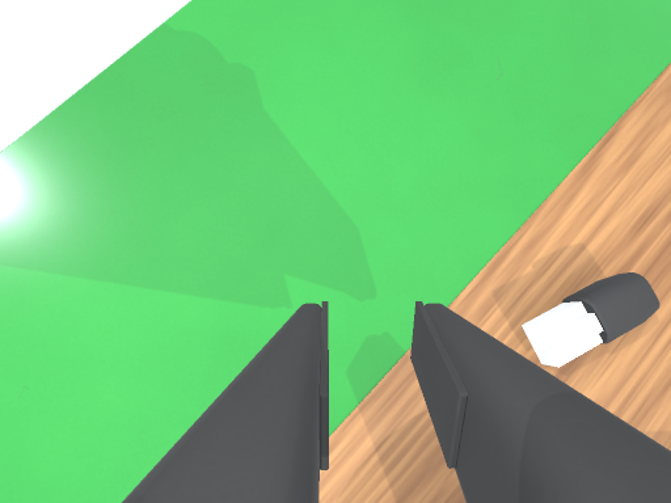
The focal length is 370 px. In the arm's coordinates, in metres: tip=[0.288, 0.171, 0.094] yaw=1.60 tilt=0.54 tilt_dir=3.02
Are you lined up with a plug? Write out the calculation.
Plug: at (591, 317)
Going straight down, the gripper lands at: (357, 328)
Error right in the image ≈ 0.059 m
Error up in the image ≈ 0.002 m
Image right, in the arm's axes = (cos(yaw), sin(yaw)) = (cos(1.60), sin(1.60)) = (-0.029, 1.000)
Image up, in the arm's axes = (-sin(yaw), cos(yaw)) = (-1.000, -0.029)
Move = error right × image right + error up × image up = 0.059 × (-0.029, 1.000) + 0.002 × (-1.000, -0.029) = (-0.004, 0.059) m
Goal = tip + move = (0.288, 0.171) + (-0.004, 0.059) = (0.284, 0.230) m
Length of the move = √((-0.004)² + 0.059²) = 0.059 m
Lined up (within 0.02 m)? 0.059 ≥ 0.02, so no
